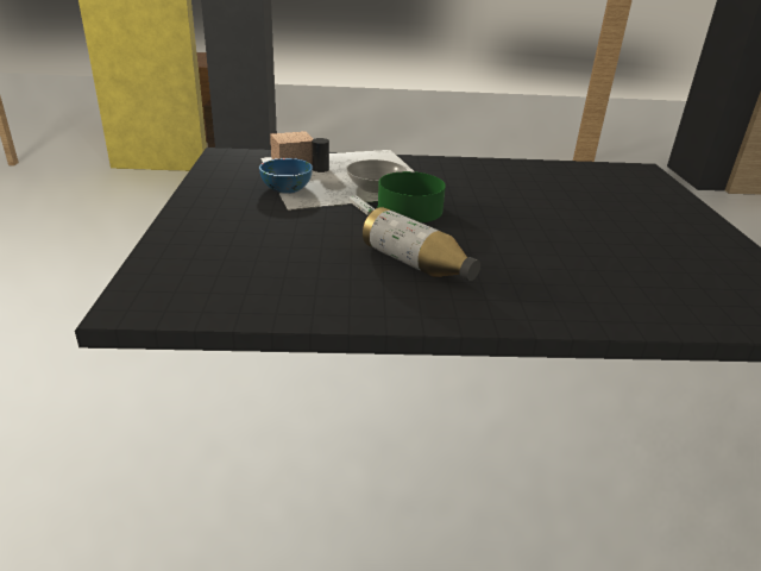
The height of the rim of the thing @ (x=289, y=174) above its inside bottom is 38 millimetres.
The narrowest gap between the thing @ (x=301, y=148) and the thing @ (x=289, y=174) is 54 millimetres.
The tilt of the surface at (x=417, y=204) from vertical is 0 deg.
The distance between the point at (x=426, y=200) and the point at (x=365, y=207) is 111 millimetres.
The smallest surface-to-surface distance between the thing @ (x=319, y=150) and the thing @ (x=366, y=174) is 63 millimetres.
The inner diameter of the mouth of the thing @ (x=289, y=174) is 91 millimetres.
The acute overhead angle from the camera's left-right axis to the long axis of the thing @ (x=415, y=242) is 44 deg.
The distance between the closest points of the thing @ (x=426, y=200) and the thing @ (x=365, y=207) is 8 millimetres.
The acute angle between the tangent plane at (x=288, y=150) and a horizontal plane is 90 deg.
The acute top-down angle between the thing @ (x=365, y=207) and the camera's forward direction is 32 deg.
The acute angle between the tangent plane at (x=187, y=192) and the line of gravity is 90 deg.
